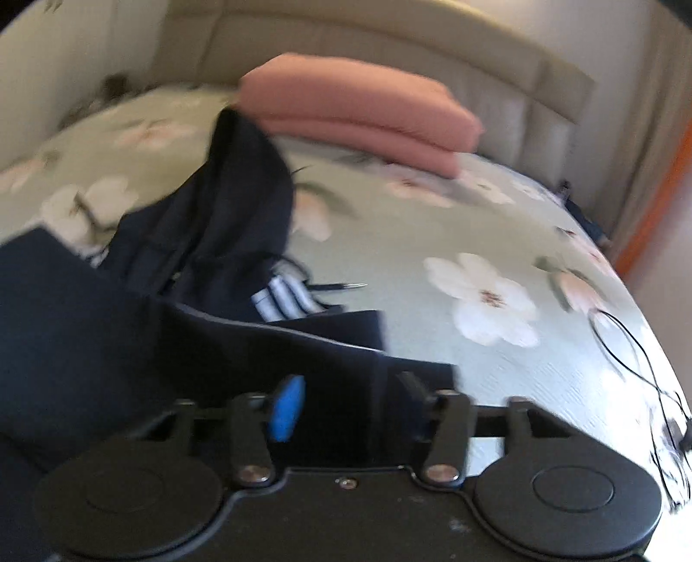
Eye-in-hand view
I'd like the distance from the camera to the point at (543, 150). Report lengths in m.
1.091 meters
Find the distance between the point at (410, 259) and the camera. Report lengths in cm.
43.8 centimeters
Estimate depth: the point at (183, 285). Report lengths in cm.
28.2 centimeters
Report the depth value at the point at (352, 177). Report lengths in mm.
596 millimeters
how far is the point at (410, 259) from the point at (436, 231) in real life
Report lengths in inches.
4.9 inches
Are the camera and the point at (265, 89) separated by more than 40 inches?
No
